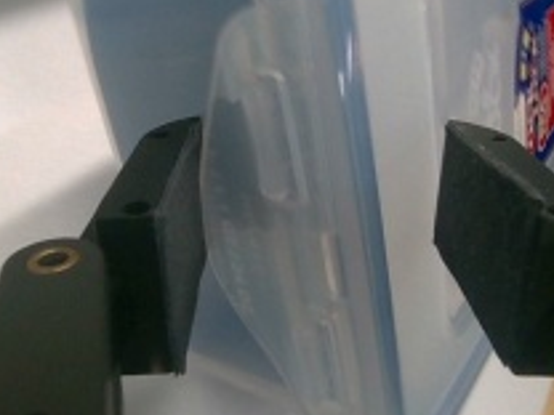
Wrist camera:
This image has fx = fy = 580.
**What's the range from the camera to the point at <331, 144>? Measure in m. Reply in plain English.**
The point at <331, 144> sits 0.100 m from the camera.

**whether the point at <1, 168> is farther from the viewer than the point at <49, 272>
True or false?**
true

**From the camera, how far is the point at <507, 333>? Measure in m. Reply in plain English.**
In camera coordinates, the point at <507, 333> has a depth of 0.087 m.

